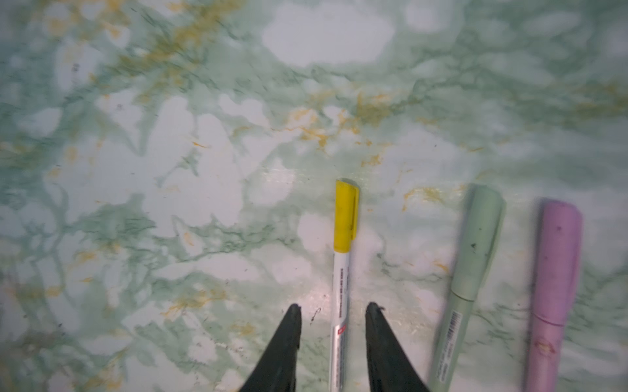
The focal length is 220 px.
How far left or right of the fingertips is the yellow-capped pen @ (342, 271)? In cm, please. Return JSON. Use signs: + is right.
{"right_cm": 1.0}
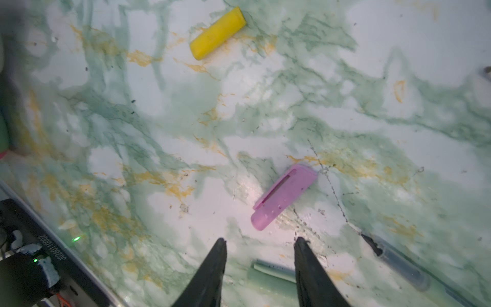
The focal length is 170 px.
How far left or right of the fingertips is the yellow cap @ (217, 32)? In cm, please. Return JSON. Positive means right.
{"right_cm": -2.7}
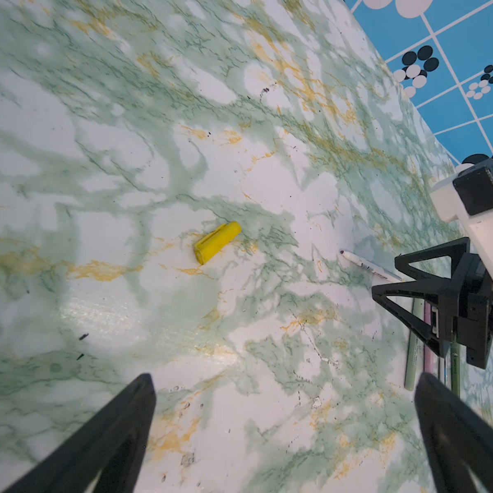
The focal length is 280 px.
How far left or right of the fingertips is the yellow pen cap? In cm, please. Return JSON. Use signs: + is right.
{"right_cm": -4.7}
